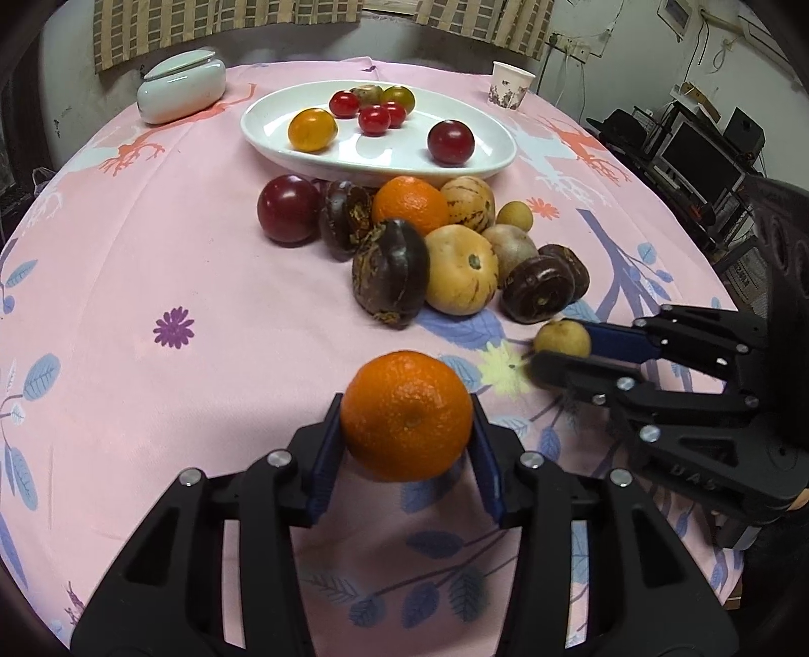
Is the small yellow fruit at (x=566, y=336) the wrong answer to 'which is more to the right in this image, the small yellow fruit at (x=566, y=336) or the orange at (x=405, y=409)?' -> no
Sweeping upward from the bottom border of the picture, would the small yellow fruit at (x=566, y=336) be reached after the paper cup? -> no
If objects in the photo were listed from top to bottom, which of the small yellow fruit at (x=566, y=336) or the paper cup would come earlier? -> the paper cup
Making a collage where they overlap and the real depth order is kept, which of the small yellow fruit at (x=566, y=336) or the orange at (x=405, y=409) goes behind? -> the small yellow fruit
